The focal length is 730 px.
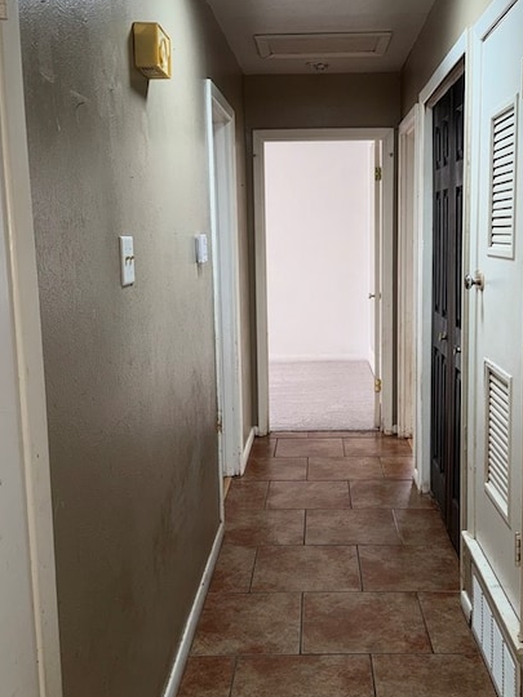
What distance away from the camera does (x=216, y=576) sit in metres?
3.09

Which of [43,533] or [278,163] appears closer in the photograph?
[43,533]

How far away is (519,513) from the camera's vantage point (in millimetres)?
1951

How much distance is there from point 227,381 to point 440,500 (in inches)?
53.1

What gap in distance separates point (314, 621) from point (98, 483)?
1.43 m

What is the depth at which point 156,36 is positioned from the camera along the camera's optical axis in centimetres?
192

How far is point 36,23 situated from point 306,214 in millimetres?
6446

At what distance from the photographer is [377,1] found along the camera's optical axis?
3.18 m

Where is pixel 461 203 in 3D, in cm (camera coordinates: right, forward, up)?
(84, 301, 61)

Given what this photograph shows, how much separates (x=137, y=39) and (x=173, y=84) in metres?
0.54

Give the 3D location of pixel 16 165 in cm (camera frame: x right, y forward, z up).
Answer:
(-37, 113, 28)

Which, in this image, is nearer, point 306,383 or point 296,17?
point 296,17

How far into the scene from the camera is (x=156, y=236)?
216 centimetres

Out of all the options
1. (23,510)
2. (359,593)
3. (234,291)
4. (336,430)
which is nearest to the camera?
(23,510)

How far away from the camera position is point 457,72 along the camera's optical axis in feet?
9.26

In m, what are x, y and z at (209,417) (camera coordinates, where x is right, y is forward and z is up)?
(-0.22, 3.12, -0.29)

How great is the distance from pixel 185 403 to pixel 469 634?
4.23 feet

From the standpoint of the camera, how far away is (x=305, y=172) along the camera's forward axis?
7503 millimetres

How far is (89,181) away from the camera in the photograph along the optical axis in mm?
1540

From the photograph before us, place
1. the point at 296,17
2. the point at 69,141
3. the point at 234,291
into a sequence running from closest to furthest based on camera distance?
the point at 69,141
the point at 296,17
the point at 234,291

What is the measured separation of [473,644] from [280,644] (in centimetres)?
66

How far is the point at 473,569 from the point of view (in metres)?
2.50

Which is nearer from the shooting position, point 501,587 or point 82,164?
point 82,164
